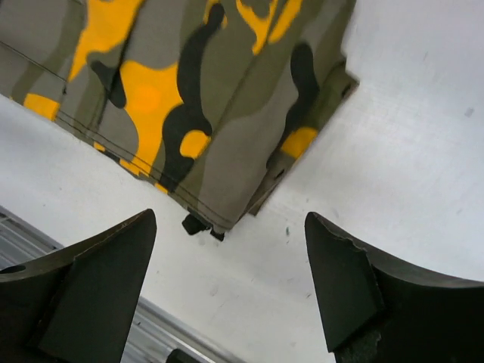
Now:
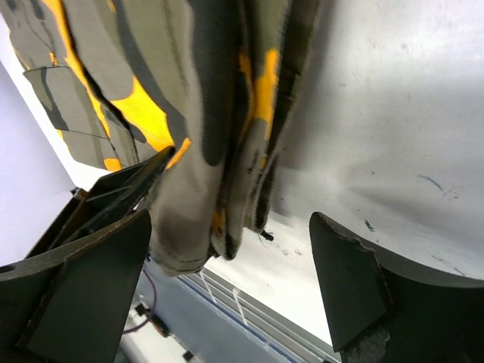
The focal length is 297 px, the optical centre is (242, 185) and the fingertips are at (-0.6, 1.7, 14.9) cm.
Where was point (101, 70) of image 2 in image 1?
[149, 39]
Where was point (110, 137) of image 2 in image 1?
[71, 81]
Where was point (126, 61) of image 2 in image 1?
[180, 51]
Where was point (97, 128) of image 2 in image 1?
[58, 65]
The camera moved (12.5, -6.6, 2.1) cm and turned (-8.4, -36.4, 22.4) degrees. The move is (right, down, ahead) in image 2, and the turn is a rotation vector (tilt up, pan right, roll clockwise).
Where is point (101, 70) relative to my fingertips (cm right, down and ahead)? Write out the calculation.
Match in image 1: (149, 39)
Lens distortion: small
Corrected for the turn = (149, 39) rotated by (8.4, 36.4, -22.4) degrees = (279, 2)
Disparity in x = 279 - 101 = 178 px
Pixels from centre = 279 - 242 = 37 px
Depth = (focal length * move right - pixels from centre * move ahead) / disparity = (297 * 12.5 - 37 * 2.1) / 178 = (3712.5 - 77.7) / 178 = 3634.8 / 178 = 20.4 cm
Right of the camera ~ -9.8 cm
Down from the camera ~ -8.0 cm
From the fingertips = (right, down, depth) - fingertips = (-9.8, -8.0, 20.4) - (-0.6, 1.7, 14.9) = (-9.2, -9.7, 5.5) cm
Would closing now pinch that exact spot? no
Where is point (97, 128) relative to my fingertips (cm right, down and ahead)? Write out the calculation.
Match in image 1: (58, 65)
Lens distortion: small
Corrected for the turn = (58, 65) rotated by (8.4, 36.4, -22.4) degrees = (225, 75)
Disparity in x = 225 - 97 = 128 px
Pixels from centre = 225 - 242 = -17 px
Depth = (focal length * move right - pixels from centre * move ahead) / disparity = (297 * 12.5 - (-17) * 2.1) / 128 = (3712.5 - (-35.7)) / 128 = 3748.2 / 128 = 29.3 cm
Right of the camera = (x - centre x) * depth / focal length = (97 - 242) * 29.3 / 297 = -14.3 cm
Down from the camera = (y - centre y) * depth / focal length = (128 - 185) * 29.3 / 297 = -5.6 cm
From the fingertips = (right, down, depth) - fingertips = (-14.3, -5.6, 29.3) - (-0.6, 1.7, 14.9) = (-13.7, -7.3, 14.4) cm
Would closing now pinch that exact spot? no
